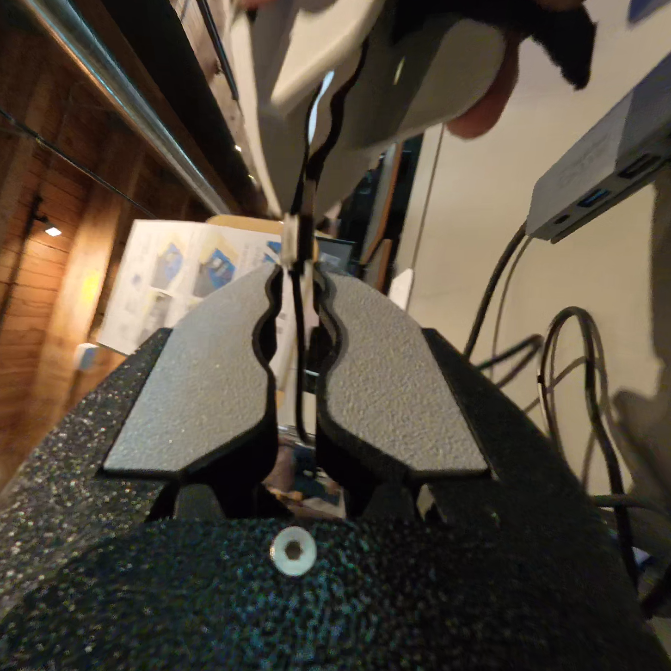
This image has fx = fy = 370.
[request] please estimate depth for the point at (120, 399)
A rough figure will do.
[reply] 7 centimetres
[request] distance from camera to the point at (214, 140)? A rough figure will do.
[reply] 389 centimetres
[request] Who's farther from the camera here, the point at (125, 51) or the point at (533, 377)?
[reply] The point at (125, 51)
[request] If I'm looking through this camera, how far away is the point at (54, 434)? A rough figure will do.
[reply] 7 centimetres
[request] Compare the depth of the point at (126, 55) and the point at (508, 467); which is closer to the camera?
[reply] The point at (508, 467)
